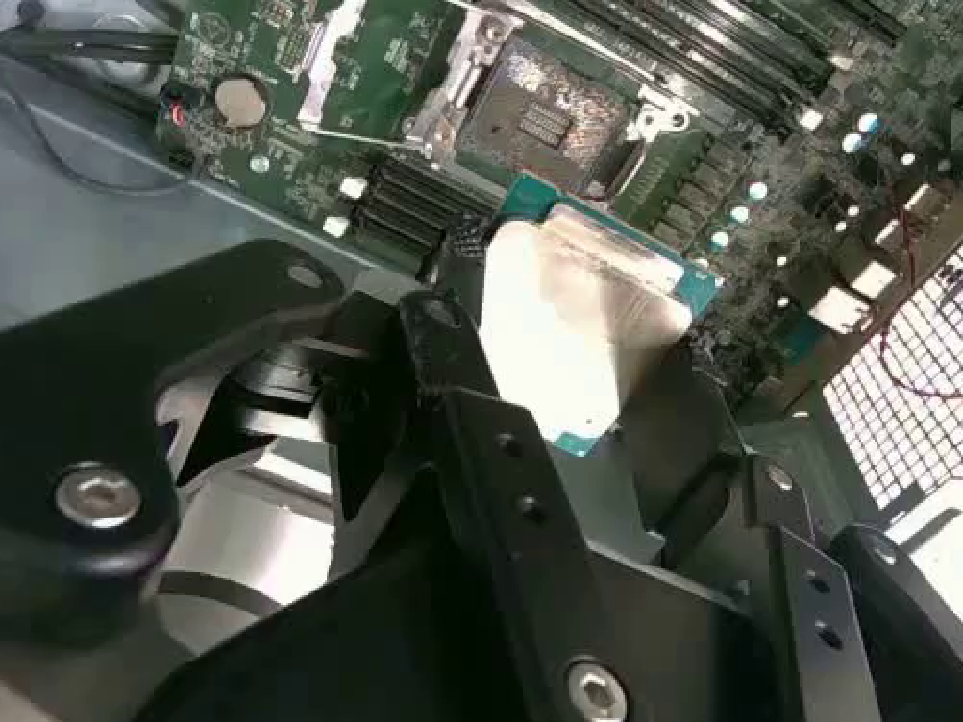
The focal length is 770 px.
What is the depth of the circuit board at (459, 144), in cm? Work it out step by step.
Real size ~ 33.0 cm
Edge pixels: (164, 144), (950, 144)
Apparent size = 950 - 164 = 786 px
Distance from the camera = focal length * real size / apparent size = 770 * 33.0 / 786 = 32.3 cm
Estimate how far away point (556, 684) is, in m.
0.060
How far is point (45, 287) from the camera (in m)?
0.243
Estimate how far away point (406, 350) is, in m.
0.103
